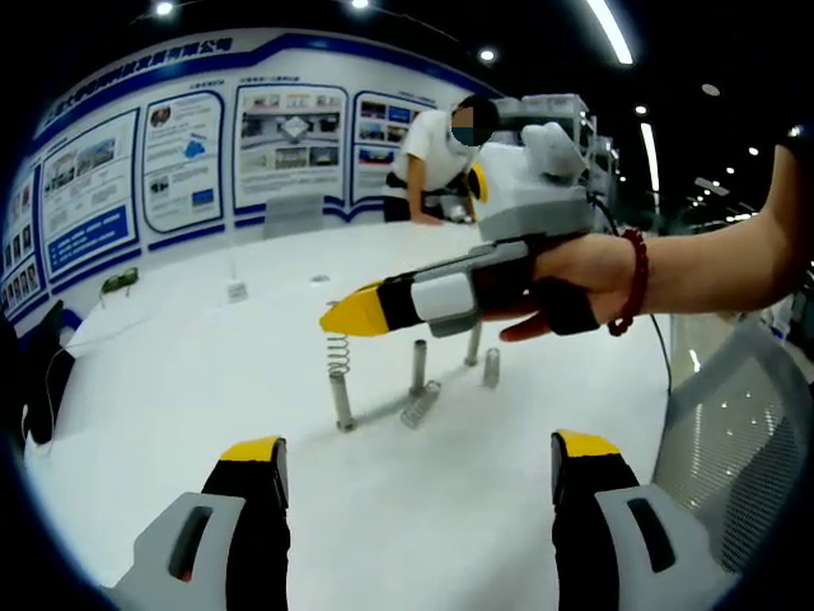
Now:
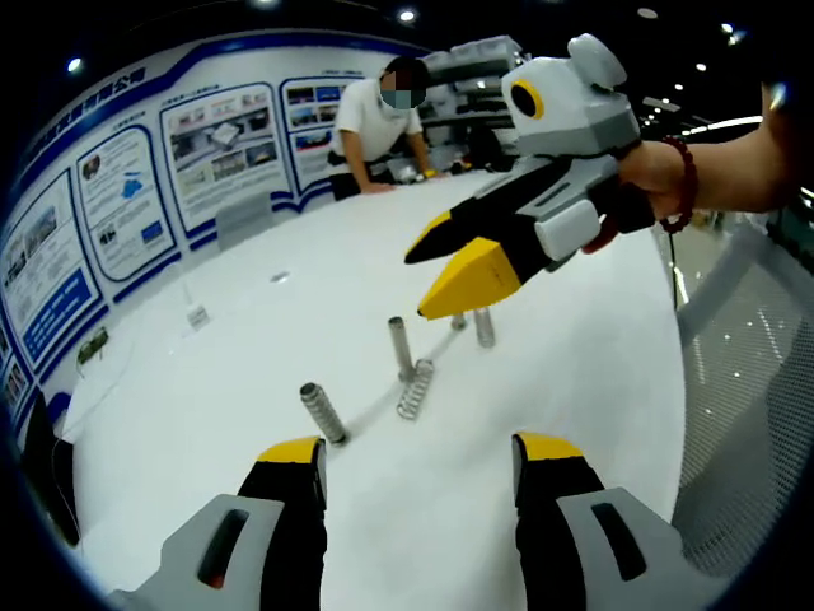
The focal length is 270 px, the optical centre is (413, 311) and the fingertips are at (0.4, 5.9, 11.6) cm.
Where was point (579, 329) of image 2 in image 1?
[572, 391]
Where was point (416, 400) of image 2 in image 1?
[419, 413]
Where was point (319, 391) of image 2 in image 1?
[343, 380]
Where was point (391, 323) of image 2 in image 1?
[416, 344]
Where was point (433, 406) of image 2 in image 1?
[432, 421]
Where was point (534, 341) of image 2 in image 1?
[531, 392]
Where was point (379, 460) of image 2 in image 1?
[376, 451]
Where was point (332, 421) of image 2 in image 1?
[345, 409]
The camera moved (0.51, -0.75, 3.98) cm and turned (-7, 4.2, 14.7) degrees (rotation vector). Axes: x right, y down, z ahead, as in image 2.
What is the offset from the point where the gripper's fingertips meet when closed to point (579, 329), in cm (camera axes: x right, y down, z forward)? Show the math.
In image 1: (572, 391)
Lens distortion: too large to triangulate
Depth by eye ≈ 23.5 cm
Right of the camera ≈ 16.7 cm
Down from the camera ≈ 1.7 cm
Offset = (right, down, depth) - fingertips = (16.7, 1.7, 23.5) - (0.4, 5.9, 11.6) = (16.3, -4.2, 11.9) cm
Between the fingers? no
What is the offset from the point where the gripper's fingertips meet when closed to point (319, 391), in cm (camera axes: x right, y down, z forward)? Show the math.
In image 1: (343, 380)
Lens distortion: small
Without the rotation = (343, 380) rotated by (7, -4.2, -14.7) degrees = (340, 365)
Parallax in y = 365 - 391 = -26 px
Pixels from centre = 365 - 311 = 54 px
Depth = (focal length * move down - pixels from centre * move ahead) / parallax = (270 * (-0.75) - 54 * 3.98) / (-26) = (-202.5 - 214.92) / (-26) = -417.42 / (-26) = 16.1 cm
Right of the camera ≈ -6.0 cm
Down from the camera ≈ 5.1 cm
Offset = (right, down, depth) - fingertips = (-6.0, 5.1, 16.1) - (0.4, 5.9, 11.6) = (-6.4, -0.8, 4.5) cm
Between the fingers? no
